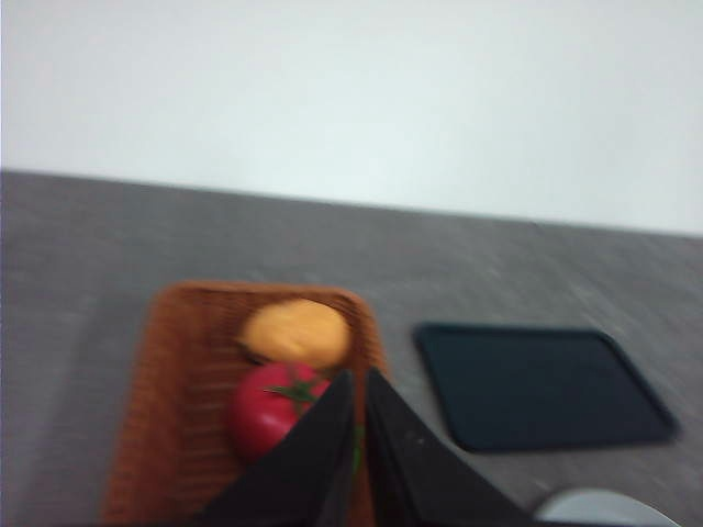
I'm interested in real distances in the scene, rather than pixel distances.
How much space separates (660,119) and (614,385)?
50.2 centimetres

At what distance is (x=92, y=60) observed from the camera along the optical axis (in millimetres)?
600

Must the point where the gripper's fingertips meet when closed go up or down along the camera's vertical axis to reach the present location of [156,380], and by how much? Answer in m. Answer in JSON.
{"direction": "down", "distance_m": 0.057}

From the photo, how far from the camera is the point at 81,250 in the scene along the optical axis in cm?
55.9

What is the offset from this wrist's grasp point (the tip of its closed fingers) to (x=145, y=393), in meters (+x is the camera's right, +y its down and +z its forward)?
(-0.153, 0.063, 0.234)

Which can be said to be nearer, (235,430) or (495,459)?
(235,430)

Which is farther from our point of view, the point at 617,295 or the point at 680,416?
the point at 617,295

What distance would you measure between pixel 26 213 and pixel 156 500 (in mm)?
423

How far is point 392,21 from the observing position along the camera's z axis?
2.117 feet

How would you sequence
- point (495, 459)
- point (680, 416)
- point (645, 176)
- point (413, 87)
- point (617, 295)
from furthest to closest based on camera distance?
point (645, 176) > point (617, 295) > point (413, 87) > point (680, 416) > point (495, 459)

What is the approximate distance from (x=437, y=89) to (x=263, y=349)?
1.543ft

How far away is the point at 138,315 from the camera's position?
1.638ft

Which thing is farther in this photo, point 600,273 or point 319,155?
point 600,273

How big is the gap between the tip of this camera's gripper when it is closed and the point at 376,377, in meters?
0.010

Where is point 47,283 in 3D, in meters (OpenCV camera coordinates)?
(-0.315, 0.020, 0.507)

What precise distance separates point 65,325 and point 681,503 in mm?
600

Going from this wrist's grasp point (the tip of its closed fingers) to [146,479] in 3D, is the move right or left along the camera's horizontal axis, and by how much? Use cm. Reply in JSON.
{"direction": "left", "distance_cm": 13.9}

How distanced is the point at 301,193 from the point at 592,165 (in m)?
0.498

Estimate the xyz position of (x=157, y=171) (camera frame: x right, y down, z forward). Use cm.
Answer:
(-28.2, -12.9, 69.9)

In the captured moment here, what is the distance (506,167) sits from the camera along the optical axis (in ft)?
2.689

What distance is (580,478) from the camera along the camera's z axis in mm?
463

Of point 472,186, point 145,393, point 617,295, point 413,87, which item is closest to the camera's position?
point 145,393

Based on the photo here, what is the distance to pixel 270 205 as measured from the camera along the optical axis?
733 mm

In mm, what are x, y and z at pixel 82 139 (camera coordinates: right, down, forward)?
(-359, -161, 651)

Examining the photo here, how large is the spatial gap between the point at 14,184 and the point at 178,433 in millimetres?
443

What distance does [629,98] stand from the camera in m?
0.792

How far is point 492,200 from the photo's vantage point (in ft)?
2.803
